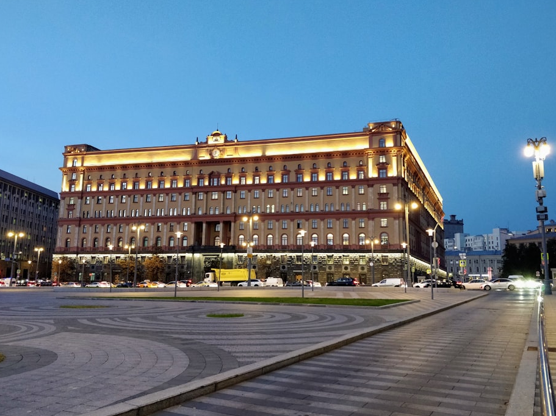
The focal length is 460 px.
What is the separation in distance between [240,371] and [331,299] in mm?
23152

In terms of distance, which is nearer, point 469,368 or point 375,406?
point 375,406

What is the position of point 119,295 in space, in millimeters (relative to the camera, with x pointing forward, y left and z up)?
(40303, 14066, -7785)

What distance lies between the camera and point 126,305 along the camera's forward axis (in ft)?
93.3

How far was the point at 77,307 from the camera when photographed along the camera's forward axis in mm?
25108

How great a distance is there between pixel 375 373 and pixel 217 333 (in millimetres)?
6690

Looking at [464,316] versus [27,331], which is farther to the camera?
[464,316]

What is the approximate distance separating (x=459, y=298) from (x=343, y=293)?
400 inches

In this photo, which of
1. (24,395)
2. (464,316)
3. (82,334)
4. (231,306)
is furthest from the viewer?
(231,306)

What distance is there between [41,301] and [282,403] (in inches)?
1204

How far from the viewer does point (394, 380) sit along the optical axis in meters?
8.72

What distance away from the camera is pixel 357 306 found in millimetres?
25534

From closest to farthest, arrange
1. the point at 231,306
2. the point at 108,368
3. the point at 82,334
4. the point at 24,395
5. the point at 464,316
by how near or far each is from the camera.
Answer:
the point at 24,395
the point at 108,368
the point at 82,334
the point at 464,316
the point at 231,306

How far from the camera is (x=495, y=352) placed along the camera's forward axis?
12.0 meters

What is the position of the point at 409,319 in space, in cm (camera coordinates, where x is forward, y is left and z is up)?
(1933, -553, -470)

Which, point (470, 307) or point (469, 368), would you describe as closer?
point (469, 368)

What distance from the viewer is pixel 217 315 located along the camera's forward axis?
67.2 feet

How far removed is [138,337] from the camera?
13759 millimetres

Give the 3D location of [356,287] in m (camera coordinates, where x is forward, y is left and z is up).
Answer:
(61.89, -10.53, -10.74)

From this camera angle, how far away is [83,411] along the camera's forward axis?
20.4ft

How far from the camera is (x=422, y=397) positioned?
7530 millimetres

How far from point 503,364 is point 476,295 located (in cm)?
3368

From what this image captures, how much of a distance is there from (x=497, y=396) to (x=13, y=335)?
13265 mm
